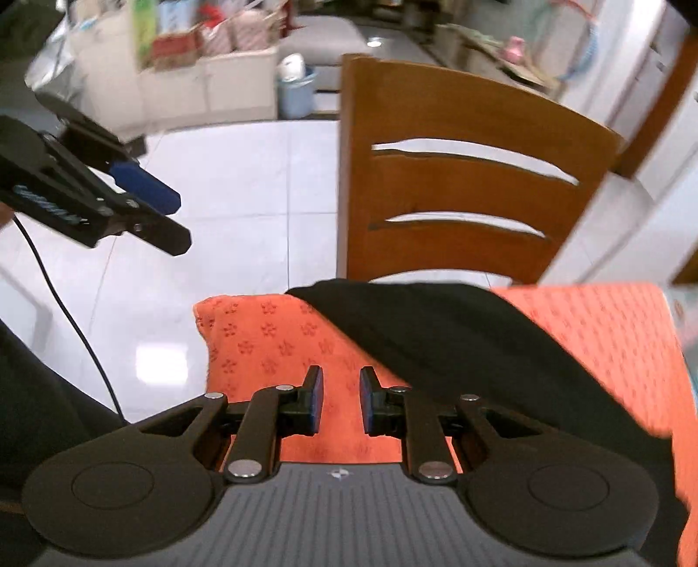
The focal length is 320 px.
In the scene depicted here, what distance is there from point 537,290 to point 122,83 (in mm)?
2151

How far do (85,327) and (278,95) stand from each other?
5.151ft

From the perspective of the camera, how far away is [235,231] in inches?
49.51

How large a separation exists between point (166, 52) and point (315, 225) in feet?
4.287

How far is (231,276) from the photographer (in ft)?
3.792

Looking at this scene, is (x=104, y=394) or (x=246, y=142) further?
(x=246, y=142)

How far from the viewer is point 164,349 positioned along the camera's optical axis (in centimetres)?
100.5

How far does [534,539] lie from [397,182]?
0.386 metres

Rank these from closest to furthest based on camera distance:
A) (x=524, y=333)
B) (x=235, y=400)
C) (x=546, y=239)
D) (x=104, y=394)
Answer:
(x=235, y=400)
(x=524, y=333)
(x=546, y=239)
(x=104, y=394)

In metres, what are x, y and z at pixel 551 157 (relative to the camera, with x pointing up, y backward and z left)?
(0.197, -0.362, -0.300)

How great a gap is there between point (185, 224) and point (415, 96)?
1225mm

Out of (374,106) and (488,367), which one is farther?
(374,106)

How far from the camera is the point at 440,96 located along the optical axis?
29.9 cm

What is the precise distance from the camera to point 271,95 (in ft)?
5.181

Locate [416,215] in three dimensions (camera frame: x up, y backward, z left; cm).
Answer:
(11.2, -43.4, -10.6)

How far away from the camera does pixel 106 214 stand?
0.378ft

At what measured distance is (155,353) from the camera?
3.257ft

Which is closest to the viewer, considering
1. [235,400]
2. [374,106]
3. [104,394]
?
[235,400]

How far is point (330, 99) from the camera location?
1.846 metres

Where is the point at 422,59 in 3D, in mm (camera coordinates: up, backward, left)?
(2500, -2703, -873)

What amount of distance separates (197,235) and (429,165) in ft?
3.650

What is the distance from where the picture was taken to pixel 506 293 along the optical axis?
0.285 meters

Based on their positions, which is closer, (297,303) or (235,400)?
(235,400)
